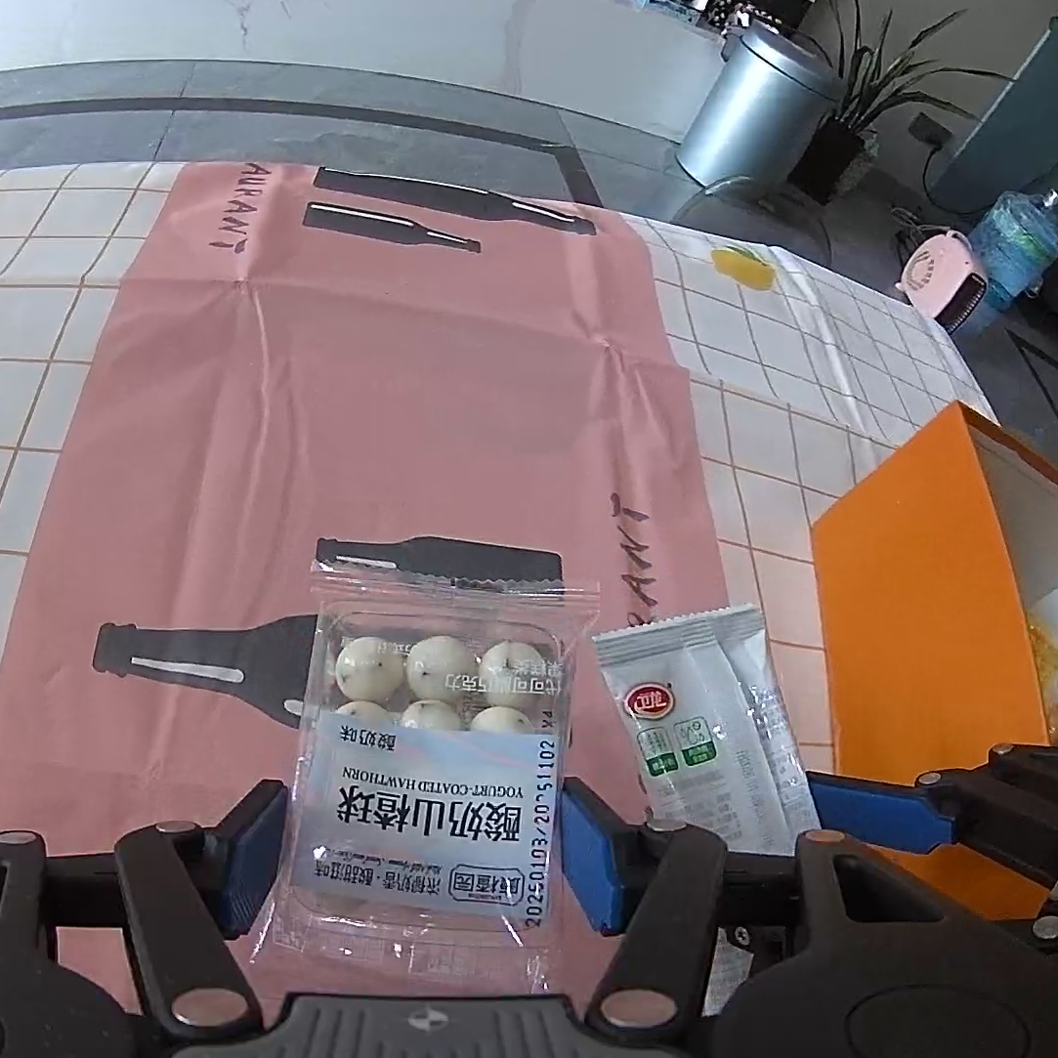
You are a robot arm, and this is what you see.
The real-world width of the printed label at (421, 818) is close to 4 cm.
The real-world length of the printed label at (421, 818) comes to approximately 5 cm.
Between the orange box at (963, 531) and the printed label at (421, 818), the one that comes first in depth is the printed label.
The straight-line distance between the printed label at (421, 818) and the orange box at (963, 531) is 26 cm.
